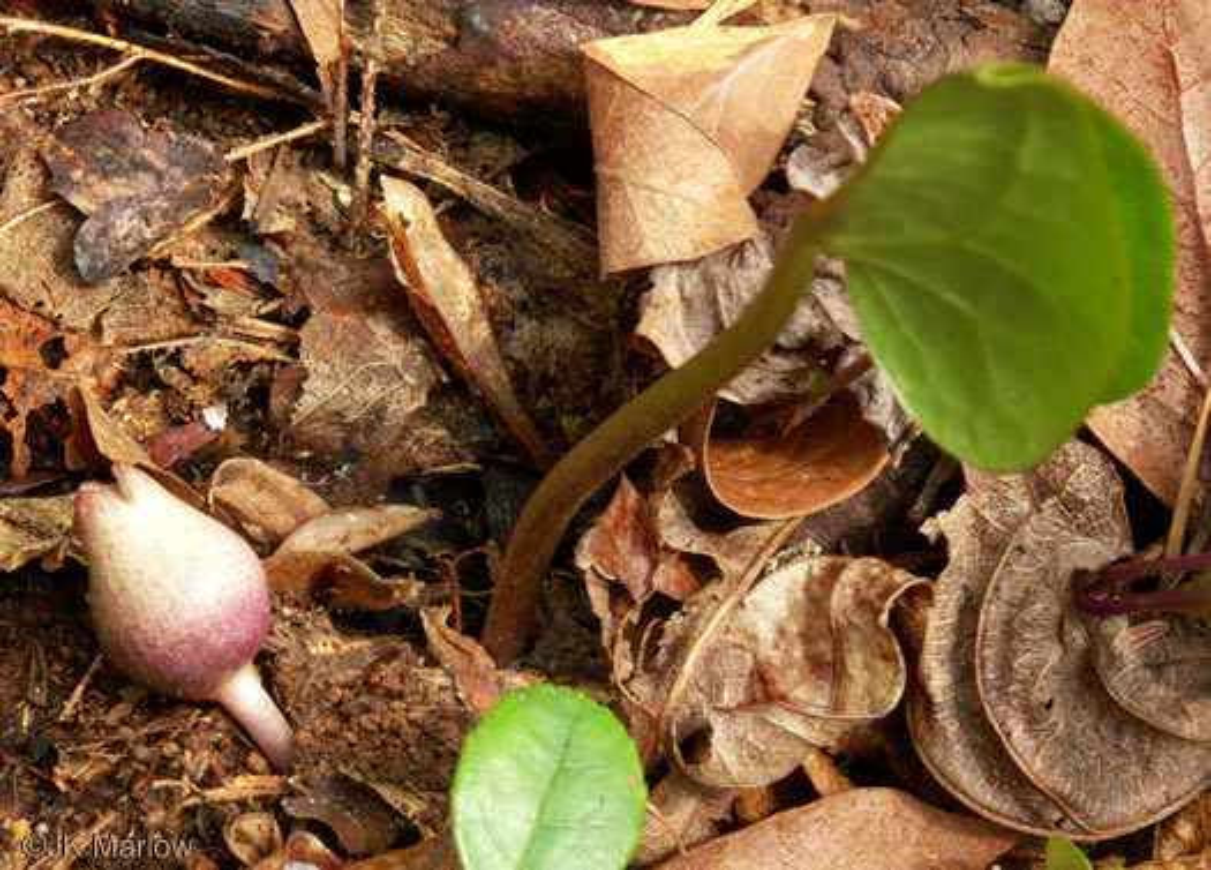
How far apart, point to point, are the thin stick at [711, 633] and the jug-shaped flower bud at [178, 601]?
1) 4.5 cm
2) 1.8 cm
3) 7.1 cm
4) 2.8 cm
1)
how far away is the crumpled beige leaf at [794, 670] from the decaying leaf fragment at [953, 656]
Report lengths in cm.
1.4 cm
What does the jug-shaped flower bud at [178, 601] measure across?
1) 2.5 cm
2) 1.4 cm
2)
